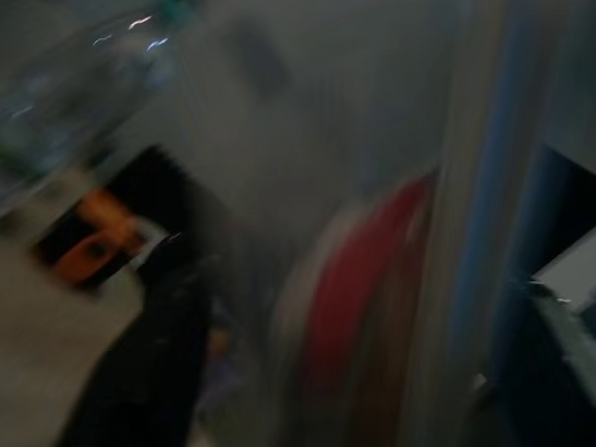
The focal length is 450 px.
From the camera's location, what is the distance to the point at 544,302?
0.076 metres

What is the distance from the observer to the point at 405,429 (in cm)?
7.8

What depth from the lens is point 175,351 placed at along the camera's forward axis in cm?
7.9

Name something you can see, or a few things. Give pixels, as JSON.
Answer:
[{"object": "box wall", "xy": [405, 240]}]

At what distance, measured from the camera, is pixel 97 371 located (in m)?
0.072

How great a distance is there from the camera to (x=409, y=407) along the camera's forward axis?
7.6cm

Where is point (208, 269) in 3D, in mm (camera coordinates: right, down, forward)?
(-19, 10, 97)

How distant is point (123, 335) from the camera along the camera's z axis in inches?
3.10

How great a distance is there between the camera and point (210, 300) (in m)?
0.097

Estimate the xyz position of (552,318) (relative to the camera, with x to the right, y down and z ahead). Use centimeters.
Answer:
(4.4, 1.6, 7.3)

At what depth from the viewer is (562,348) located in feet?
0.227
